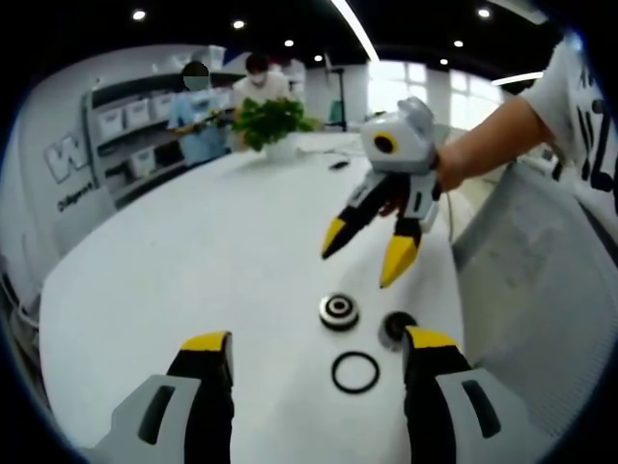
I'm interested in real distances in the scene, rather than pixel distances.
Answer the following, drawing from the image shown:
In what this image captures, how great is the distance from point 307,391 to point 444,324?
6.62 inches

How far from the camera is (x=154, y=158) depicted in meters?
1.607

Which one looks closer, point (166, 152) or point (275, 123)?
point (275, 123)

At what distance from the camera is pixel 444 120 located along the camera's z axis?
3.438m

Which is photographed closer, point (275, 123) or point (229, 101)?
point (275, 123)

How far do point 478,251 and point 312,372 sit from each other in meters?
0.306

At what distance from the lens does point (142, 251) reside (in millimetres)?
348

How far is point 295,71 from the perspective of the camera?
10.731 ft

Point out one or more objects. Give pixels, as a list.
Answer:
- loose black rubber ring (355, 372)

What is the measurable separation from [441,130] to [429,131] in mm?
928

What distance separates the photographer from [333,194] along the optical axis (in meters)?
0.502

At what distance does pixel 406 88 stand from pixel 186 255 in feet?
16.962

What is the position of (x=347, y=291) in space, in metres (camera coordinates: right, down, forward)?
(0.041, 0.068, 0.251)

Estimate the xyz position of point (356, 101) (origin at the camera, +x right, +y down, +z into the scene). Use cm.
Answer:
(101.4, -324.5, 404.6)

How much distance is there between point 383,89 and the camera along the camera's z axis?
3651 millimetres

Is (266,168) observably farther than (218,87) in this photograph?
No

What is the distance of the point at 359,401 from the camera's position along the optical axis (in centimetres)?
13.7

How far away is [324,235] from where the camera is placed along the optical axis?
0.357 metres
